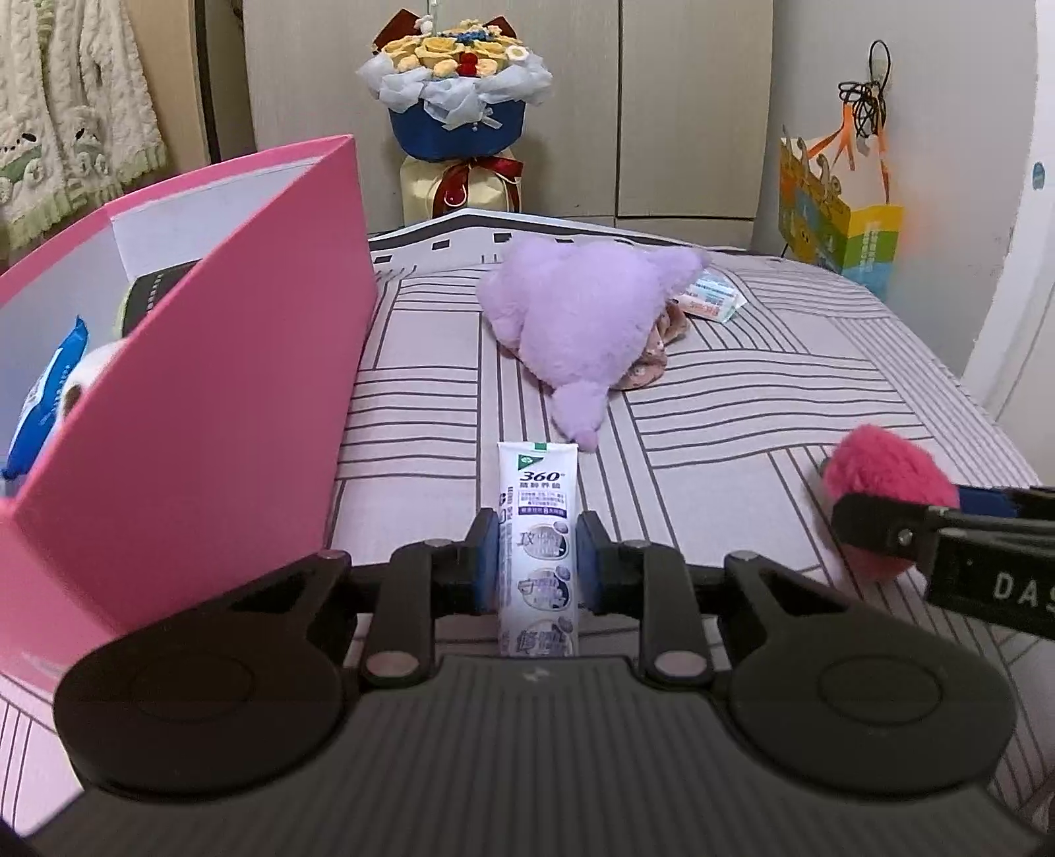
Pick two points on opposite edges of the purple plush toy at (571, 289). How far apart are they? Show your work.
Real span ≈ 10.7 cm
Endpoints: (515, 239), (663, 372)
Apparent span = √((663 − 515)² + (372 − 239)²) = 199 px
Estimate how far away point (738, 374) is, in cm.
24.5
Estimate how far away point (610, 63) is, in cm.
75.5
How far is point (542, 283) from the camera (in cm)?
22.6
